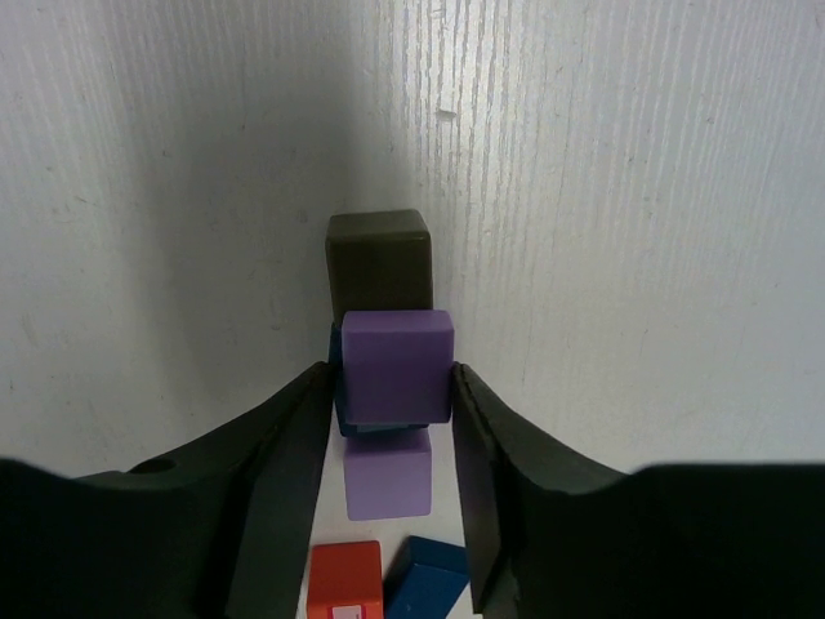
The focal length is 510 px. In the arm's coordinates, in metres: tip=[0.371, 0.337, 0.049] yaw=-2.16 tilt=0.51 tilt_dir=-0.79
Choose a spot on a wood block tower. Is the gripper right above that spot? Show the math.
Wood block tower: at (388, 329)
Spot straight below the gripper: (391, 373)
Offset right in the image ≈ -0.001 m
Offset up in the image ≈ 0.017 m
Image right, in the arm's axes = (cos(yaw), sin(yaw)) = (cos(-2.16), sin(-2.16)) = (-0.556, -0.831)
Image up, in the arm's axes = (-sin(yaw), cos(yaw)) = (0.831, -0.556)
Move = offset right * image right + offset up * image up = -0.001 * (-0.556, -0.831) + 0.017 * (0.831, -0.556) = (0.015, -0.009) m
Target = tip + move = (0.371, 0.337) + (0.015, -0.009) = (0.386, 0.328) m
Length of the move = sqrt(0.015^2 + (-0.009)^2) = 0.017 m
Lined up (within 0.02 m)? 0.017 < 0.02, so yes
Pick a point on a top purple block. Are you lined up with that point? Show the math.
Top purple block: at (397, 369)
Spot straight below the gripper: (391, 373)
Offset right in the image ≈ 0.001 m
Offset up in the image ≈ 0.006 m
Image right, in the arm's axes = (cos(yaw), sin(yaw)) = (cos(-2.16), sin(-2.16)) = (-0.556, -0.831)
Image up, in the arm's axes = (-sin(yaw), cos(yaw)) = (0.831, -0.556)
Move = offset right * image right + offset up * image up = 0.001 * (-0.556, -0.831) + 0.006 * (0.831, -0.556) = (0.004, -0.004) m
Target = tip + move = (0.371, 0.337) + (0.004, -0.004) = (0.375, 0.333) m
Length of the move = sqrt(0.004^2 + (-0.004)^2) = 0.006 m
Lined up (within 0.02 m)? 0.006 < 0.02, so yes
